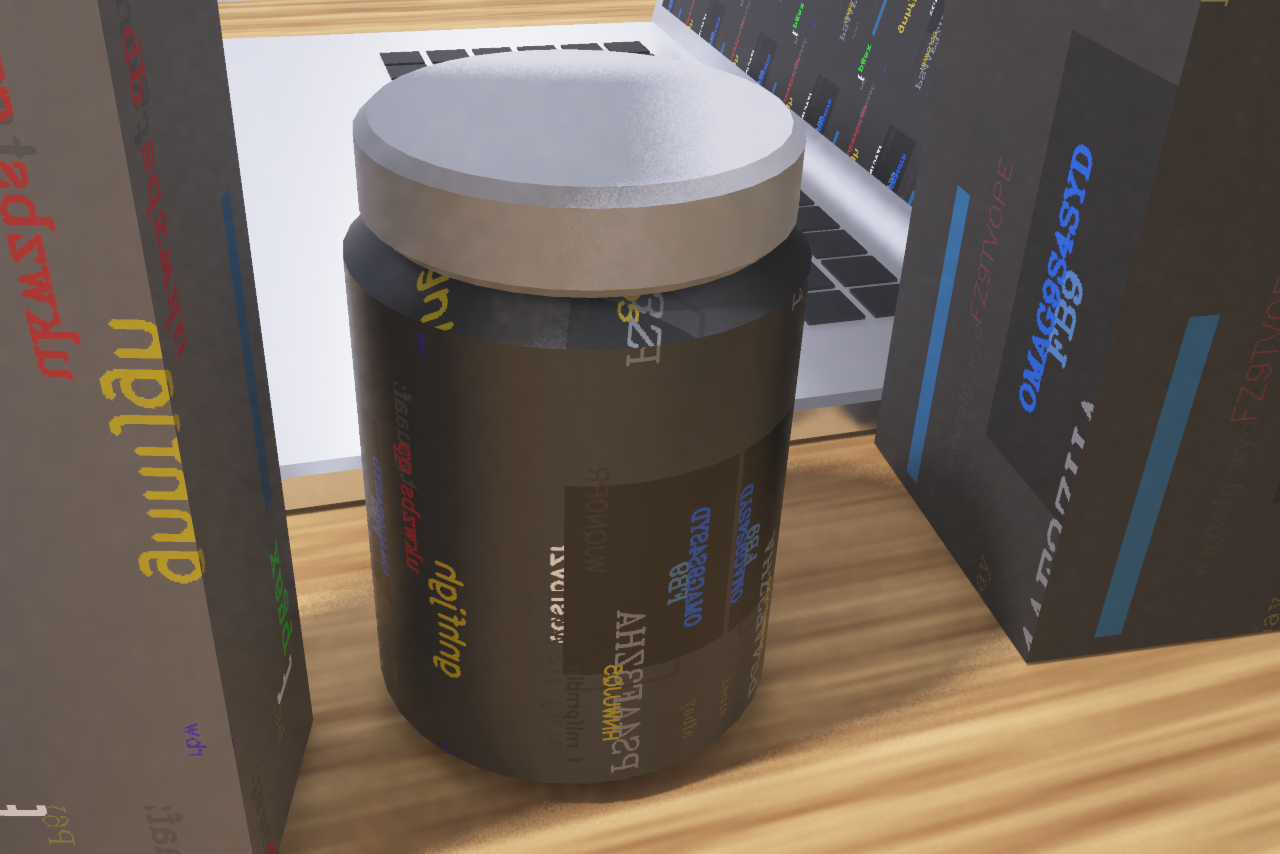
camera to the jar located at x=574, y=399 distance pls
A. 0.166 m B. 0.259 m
A

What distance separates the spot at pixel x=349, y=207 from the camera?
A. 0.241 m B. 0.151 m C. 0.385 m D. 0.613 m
C

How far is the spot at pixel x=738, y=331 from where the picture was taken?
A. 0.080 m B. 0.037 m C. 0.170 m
C

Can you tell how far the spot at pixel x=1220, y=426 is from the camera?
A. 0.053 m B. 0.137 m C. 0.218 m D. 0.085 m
C

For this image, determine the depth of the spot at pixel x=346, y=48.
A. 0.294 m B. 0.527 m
B

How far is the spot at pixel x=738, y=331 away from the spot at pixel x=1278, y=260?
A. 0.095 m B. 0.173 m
A

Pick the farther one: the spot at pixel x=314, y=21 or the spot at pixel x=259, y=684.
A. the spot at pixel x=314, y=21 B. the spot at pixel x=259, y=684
A

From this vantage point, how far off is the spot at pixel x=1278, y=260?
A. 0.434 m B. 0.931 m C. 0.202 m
C

